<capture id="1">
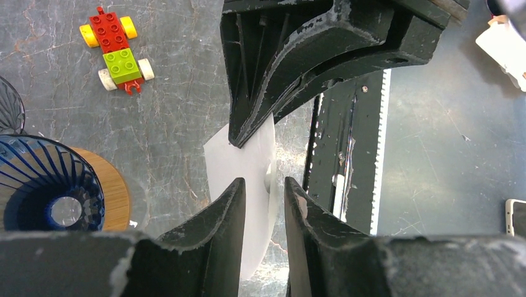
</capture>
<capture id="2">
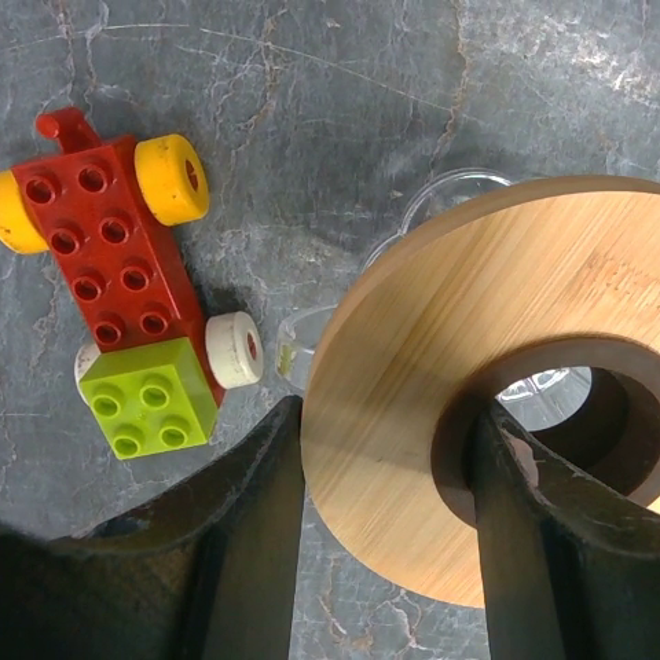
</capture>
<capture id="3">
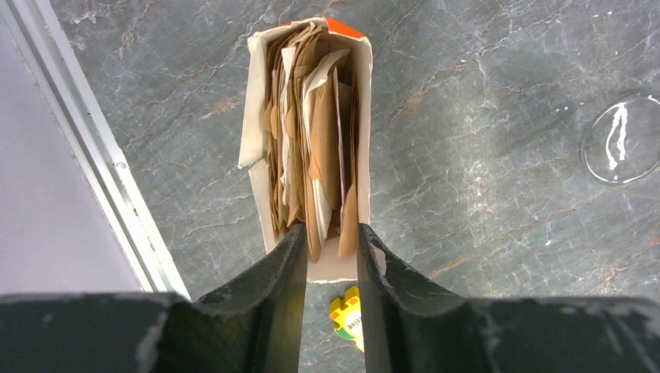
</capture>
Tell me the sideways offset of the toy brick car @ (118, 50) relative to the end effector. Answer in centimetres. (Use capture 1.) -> Roughly 17.5 cm to the left for the toy brick car @ (118, 50).
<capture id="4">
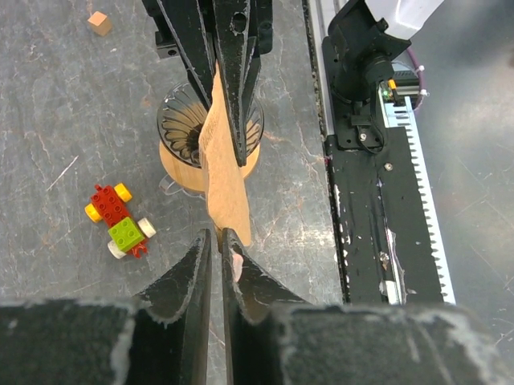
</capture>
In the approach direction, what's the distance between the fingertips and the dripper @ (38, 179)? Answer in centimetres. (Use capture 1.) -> Roughly 2.4 cm.
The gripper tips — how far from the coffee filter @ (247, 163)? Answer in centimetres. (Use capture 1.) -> I estimate 2.6 cm.
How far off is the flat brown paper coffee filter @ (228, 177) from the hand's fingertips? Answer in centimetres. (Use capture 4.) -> Something like 3.0 cm.
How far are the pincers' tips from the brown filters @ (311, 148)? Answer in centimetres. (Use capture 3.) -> The brown filters @ (311, 148) are 5.0 cm away.
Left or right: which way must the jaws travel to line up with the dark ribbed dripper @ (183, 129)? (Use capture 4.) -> Left, no doubt.
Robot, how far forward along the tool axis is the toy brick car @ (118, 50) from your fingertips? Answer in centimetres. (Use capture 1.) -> 21.7 cm more.
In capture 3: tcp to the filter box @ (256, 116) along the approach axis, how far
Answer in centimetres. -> Roughly 6.4 cm.
